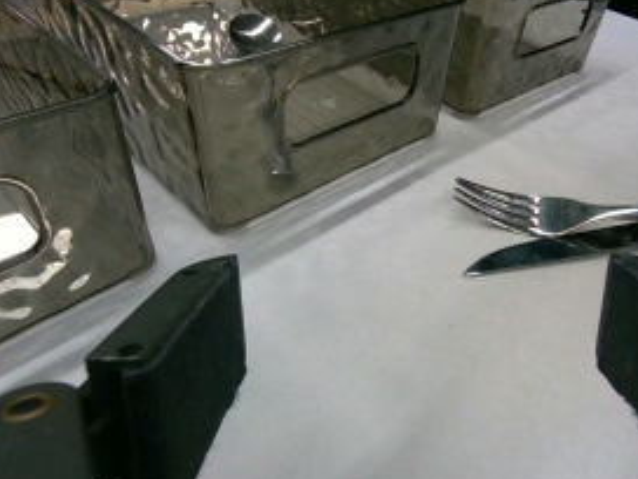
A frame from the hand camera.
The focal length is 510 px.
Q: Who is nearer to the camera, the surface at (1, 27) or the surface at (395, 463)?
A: The surface at (395, 463)
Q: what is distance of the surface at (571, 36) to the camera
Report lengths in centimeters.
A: 33.7 cm
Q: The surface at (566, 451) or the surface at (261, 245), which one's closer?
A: The surface at (566, 451)
